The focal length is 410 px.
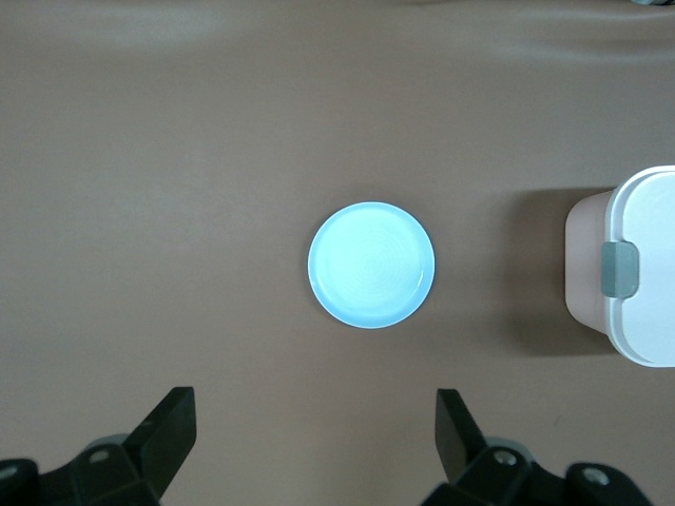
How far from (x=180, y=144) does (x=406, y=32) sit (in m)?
0.374

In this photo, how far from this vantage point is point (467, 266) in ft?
2.047

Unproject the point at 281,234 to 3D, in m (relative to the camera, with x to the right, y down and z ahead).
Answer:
(-0.090, -0.034, 0.613)

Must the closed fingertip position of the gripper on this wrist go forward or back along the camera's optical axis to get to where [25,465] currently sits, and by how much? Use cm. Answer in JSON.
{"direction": "back", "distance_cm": 4.7}

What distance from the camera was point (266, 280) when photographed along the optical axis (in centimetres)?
61.7

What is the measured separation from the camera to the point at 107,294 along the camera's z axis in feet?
2.005

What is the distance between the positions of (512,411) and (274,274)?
42.8 centimetres

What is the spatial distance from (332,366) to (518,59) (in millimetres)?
542

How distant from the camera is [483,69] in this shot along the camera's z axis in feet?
1.995

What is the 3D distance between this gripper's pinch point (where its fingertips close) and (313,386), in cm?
48.4

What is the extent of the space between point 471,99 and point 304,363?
18.59 inches

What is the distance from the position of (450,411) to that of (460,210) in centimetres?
52.5

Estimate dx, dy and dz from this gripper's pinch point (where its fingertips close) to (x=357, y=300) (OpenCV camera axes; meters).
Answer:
(0.035, 0.003, 0.453)

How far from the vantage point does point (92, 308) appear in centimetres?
61.2

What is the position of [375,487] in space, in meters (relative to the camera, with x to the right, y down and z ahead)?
(0.055, 0.363, 0.640)

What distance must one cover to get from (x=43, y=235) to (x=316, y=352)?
0.444 metres

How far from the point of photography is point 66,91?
1.945 feet

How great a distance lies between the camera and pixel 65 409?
2.031ft

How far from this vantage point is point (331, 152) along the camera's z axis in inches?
23.96

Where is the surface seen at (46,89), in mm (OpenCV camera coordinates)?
(-429, -246, 592)

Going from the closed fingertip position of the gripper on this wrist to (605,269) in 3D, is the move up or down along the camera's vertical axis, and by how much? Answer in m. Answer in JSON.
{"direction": "up", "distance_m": 0.048}

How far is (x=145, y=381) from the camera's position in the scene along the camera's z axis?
2.035 ft
